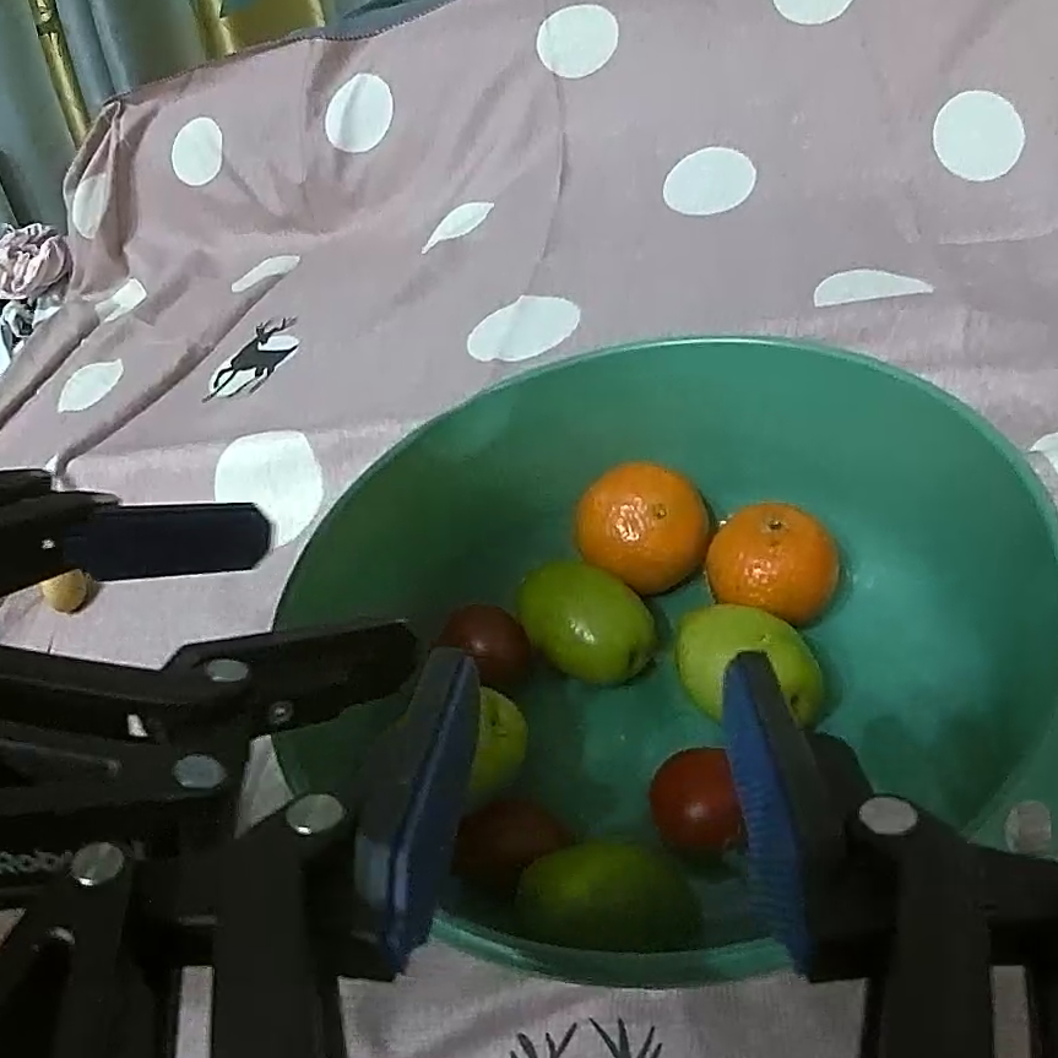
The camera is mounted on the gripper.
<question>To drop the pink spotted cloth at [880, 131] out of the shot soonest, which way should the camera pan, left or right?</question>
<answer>Left</answer>
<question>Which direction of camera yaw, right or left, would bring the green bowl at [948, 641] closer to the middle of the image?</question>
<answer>Right</answer>
